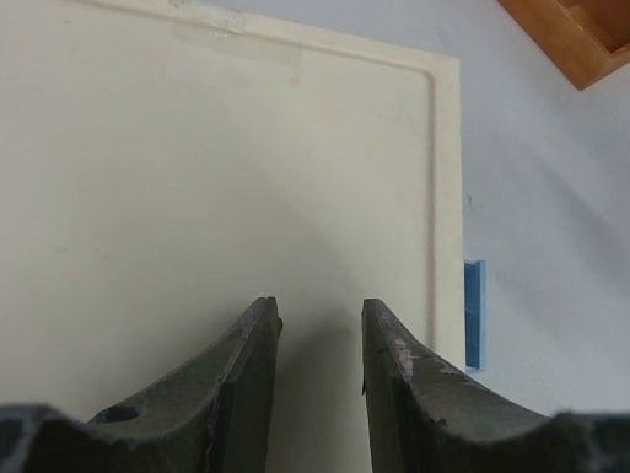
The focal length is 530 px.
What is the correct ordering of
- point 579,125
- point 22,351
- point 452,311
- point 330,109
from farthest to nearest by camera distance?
1. point 579,125
2. point 330,109
3. point 452,311
4. point 22,351

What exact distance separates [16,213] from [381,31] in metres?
0.435

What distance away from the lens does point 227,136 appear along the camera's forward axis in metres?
0.172

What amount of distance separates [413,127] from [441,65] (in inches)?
1.14

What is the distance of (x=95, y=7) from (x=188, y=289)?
0.338ft

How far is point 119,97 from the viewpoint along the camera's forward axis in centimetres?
17.0

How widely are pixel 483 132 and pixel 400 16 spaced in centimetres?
14.4

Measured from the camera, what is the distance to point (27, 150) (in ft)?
0.520

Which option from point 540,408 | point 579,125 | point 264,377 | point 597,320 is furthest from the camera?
point 579,125

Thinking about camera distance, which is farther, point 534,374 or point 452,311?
point 534,374

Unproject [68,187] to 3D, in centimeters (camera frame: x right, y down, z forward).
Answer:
(-7.3, -1.4, 15.7)

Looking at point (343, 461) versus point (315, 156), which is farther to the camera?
point (315, 156)

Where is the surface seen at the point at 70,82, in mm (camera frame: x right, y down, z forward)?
(-77, -48, 169)

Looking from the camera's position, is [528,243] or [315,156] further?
[528,243]

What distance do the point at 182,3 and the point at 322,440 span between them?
0.153 m

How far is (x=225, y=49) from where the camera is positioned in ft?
0.603

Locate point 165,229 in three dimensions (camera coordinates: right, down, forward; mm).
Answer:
(-44, -2, 159)

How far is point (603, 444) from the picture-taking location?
0.031 meters

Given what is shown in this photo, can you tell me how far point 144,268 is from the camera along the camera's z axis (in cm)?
15.4

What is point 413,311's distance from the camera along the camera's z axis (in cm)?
16.2

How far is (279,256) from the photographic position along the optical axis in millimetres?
162

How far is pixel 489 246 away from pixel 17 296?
1.239ft

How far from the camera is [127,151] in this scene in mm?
164
